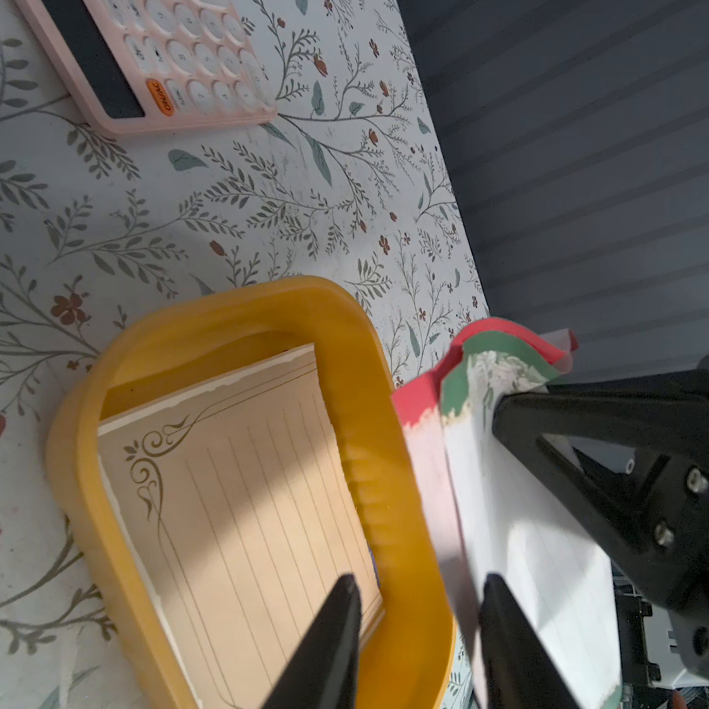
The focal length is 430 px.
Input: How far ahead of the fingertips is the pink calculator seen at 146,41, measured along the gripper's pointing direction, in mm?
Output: 198
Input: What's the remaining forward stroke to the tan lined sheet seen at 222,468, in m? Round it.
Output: 0.10
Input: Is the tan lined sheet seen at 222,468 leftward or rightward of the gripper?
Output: left
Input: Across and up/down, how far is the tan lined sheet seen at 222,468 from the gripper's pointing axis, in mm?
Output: 98 left / 57 down
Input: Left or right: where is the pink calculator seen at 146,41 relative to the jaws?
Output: left
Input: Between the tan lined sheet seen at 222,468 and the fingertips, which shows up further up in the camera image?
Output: the tan lined sheet seen at 222,468
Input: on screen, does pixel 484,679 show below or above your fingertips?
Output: below
